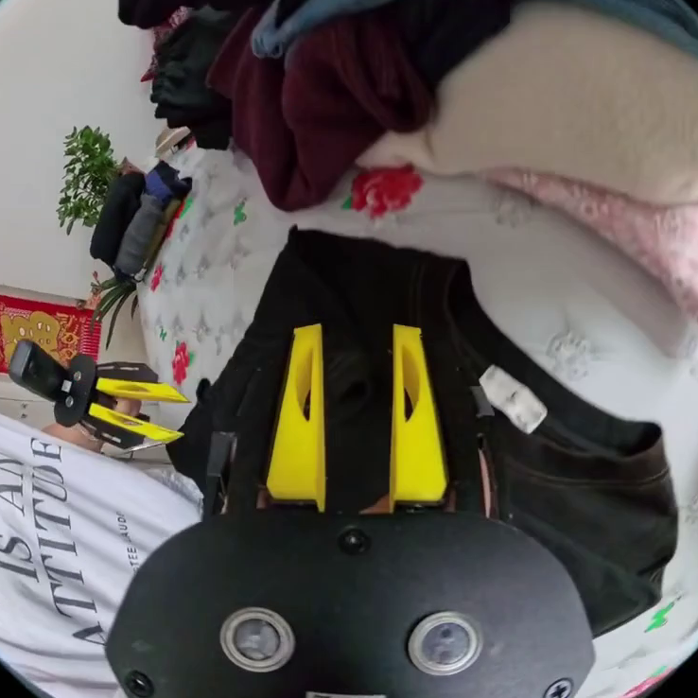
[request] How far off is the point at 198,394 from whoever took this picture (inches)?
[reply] Depth: 14.7 inches.
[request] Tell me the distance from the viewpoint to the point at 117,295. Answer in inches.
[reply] Roughly 44.9 inches from the viewpoint.
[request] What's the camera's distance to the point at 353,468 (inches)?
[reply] Depth: 8.2 inches.
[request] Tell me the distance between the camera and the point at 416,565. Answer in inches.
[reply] That's 1.6 inches.
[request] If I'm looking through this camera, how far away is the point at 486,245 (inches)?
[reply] That's 7.2 inches.
